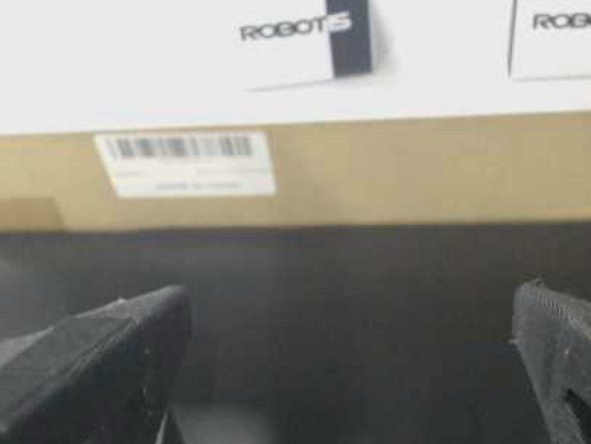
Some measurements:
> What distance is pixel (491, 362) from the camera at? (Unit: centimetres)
37.5
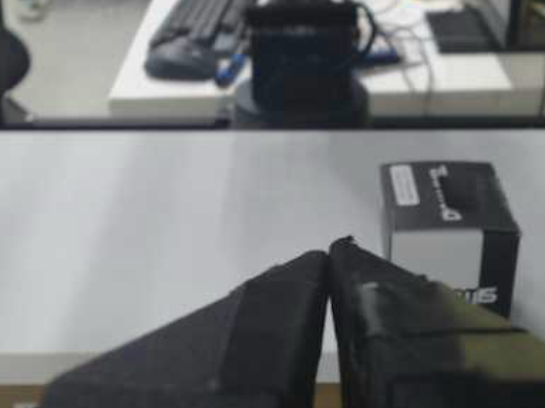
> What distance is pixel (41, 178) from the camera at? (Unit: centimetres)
51.1
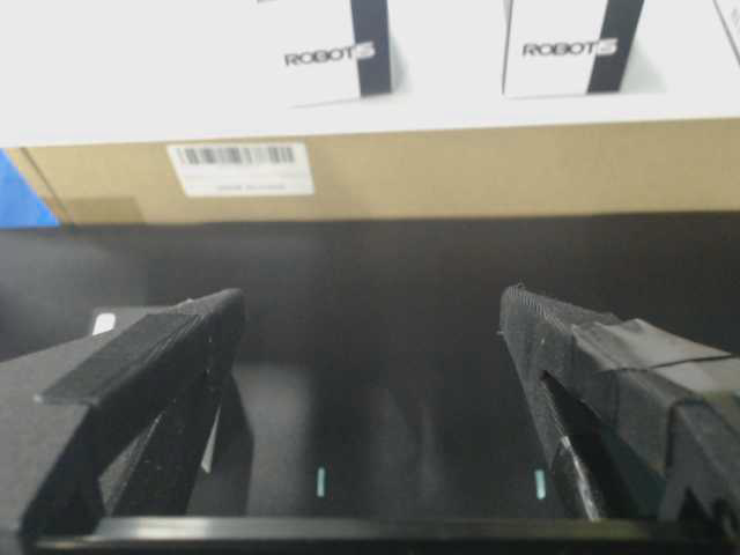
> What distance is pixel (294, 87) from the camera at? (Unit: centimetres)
30.9
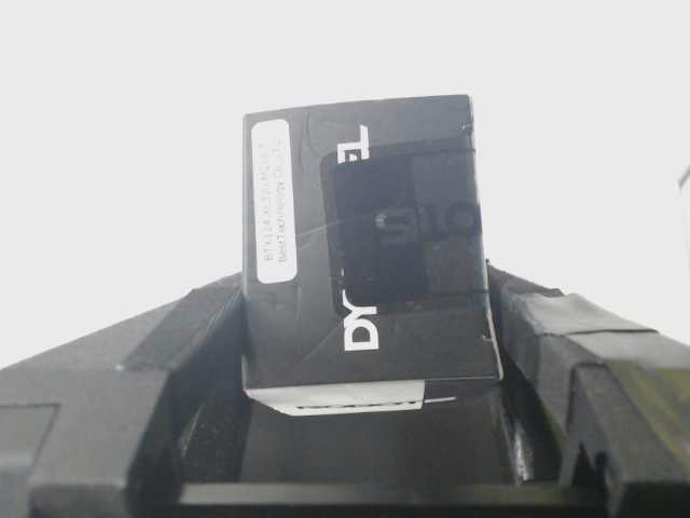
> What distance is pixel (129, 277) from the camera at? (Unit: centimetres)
23.6
